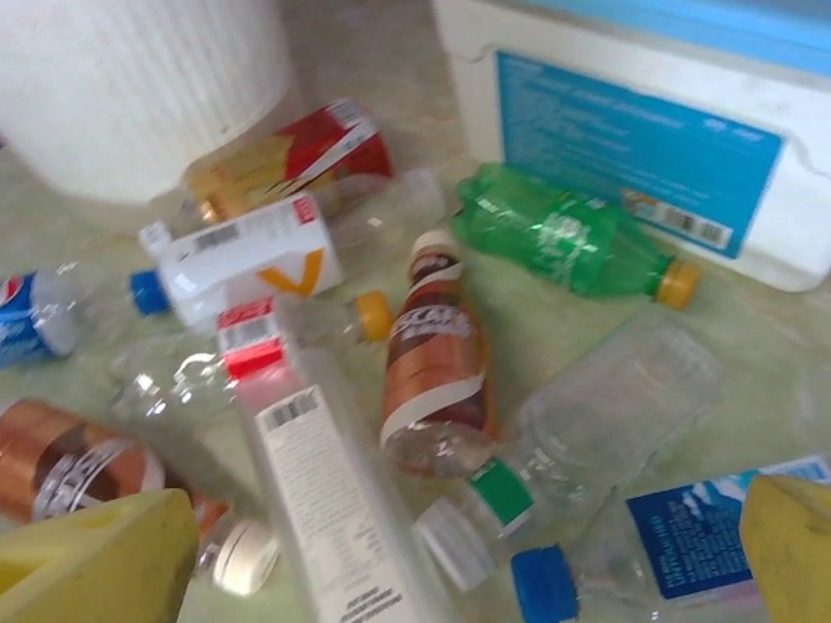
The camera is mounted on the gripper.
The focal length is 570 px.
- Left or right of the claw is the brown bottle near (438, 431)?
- left
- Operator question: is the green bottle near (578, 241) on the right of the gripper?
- yes
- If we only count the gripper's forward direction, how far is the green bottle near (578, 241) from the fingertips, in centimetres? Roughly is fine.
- 25 centimetres
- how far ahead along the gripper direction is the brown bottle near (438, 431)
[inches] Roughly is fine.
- 6 inches
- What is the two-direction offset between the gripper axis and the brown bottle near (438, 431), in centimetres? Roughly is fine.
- left: 1 centimetre / down: 10 centimetres
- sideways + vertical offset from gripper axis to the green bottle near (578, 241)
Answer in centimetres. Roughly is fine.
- right: 7 centimetres / down: 5 centimetres
